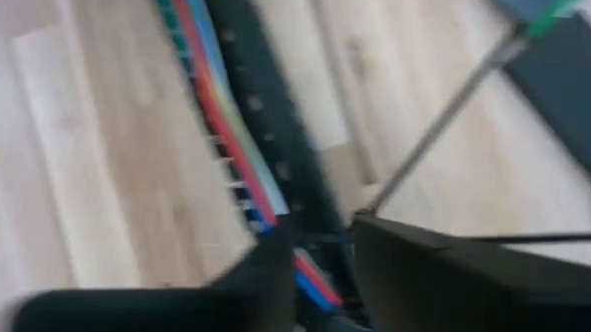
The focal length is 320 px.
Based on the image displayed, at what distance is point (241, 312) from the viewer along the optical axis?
3.6cm

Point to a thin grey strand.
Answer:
(451, 112)

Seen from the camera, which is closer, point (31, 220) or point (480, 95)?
point (480, 95)

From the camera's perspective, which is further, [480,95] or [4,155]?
[4,155]

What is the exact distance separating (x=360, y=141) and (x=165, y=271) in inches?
6.51

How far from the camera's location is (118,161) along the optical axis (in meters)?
0.233

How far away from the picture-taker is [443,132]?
207 mm

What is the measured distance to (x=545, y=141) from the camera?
7.87 inches

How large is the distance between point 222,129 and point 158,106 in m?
0.064

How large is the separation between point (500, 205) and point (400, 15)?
13.7 cm

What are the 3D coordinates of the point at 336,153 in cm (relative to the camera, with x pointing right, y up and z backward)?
(2.7, 0.8, -21.5)

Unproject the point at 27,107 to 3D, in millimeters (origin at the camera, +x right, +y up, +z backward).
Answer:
(-205, 44, -242)

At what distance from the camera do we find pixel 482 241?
0.205 meters

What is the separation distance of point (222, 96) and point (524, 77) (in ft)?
0.615

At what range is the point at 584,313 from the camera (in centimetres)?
3.6

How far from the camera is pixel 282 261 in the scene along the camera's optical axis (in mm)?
72

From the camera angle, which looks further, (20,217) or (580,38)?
(20,217)

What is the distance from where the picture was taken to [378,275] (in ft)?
0.264
